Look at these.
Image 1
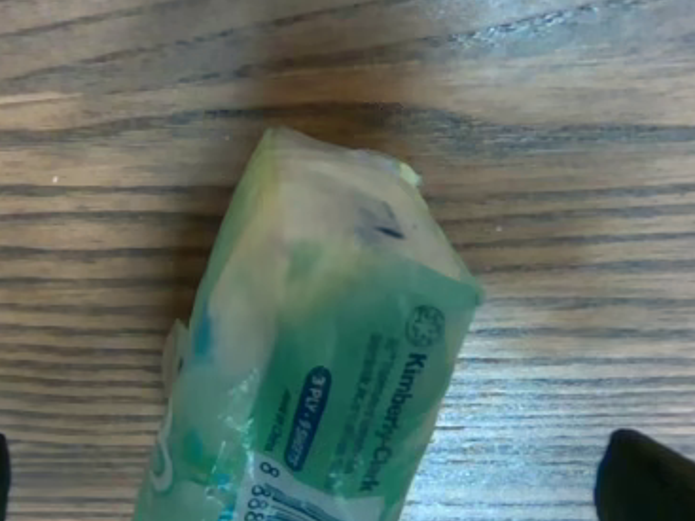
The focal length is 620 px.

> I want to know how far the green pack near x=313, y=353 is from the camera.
around 6.0 cm
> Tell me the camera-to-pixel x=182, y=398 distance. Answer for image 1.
around 6.8 cm
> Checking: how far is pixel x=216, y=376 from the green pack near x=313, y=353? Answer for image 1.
around 1.1 cm
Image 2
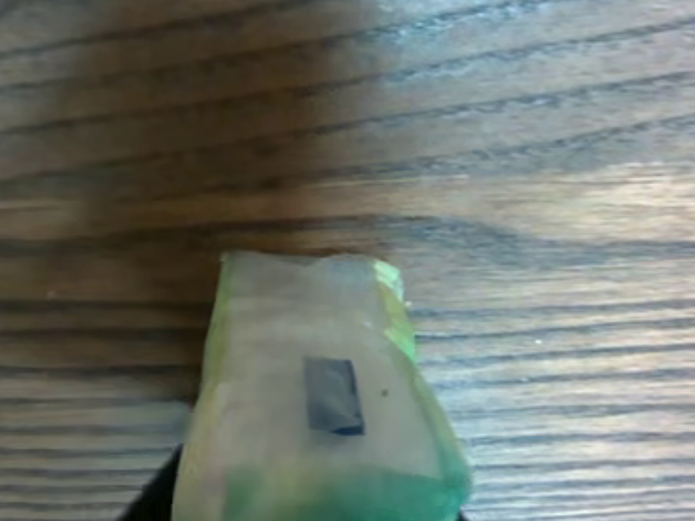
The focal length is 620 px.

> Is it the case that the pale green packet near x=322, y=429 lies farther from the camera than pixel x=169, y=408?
no
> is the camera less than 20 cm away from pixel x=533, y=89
yes
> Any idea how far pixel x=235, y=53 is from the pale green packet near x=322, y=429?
around 5.2 cm
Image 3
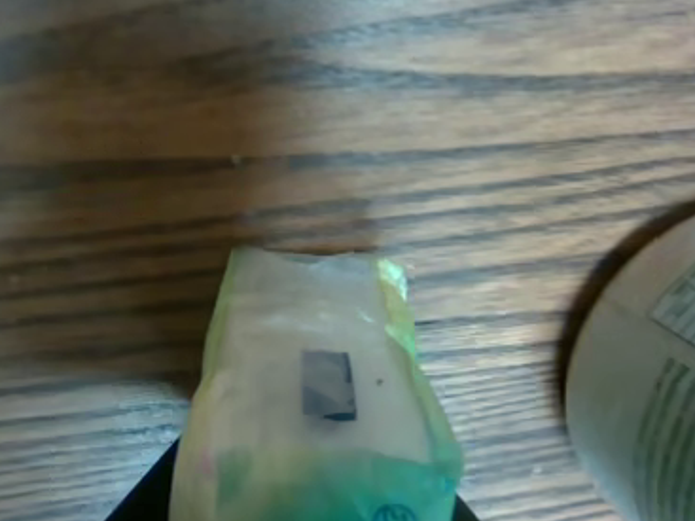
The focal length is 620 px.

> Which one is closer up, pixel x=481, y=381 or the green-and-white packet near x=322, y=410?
the green-and-white packet near x=322, y=410
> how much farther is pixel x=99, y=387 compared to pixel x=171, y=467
around 2.4 cm
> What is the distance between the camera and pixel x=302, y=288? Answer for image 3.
around 8.6 cm
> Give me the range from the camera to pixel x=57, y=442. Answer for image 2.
around 10.3 cm
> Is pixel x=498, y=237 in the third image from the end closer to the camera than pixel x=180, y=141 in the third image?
no
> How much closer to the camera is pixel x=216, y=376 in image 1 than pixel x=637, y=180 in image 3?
4.5 cm
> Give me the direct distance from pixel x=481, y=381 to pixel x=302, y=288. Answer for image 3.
around 4.6 cm
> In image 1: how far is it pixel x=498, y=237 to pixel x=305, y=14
around 5.0 cm
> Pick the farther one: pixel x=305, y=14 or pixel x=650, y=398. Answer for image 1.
pixel x=650, y=398
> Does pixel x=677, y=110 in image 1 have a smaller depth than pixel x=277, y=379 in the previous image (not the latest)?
no
